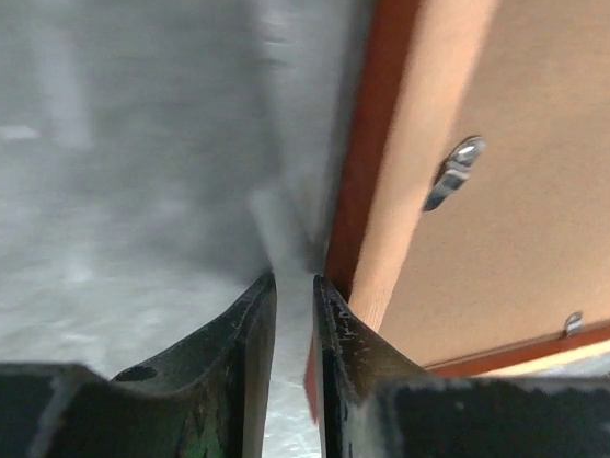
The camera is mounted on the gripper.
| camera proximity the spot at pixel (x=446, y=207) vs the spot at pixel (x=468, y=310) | the spot at pixel (x=446, y=207) |
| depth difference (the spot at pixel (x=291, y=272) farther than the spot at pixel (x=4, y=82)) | 6.4 cm |
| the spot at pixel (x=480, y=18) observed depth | 9.3 cm |
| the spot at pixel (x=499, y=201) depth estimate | 14.7 cm |
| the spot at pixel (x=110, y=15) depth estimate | 8.2 cm |
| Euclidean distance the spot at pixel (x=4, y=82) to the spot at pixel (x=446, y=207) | 11.4 cm |
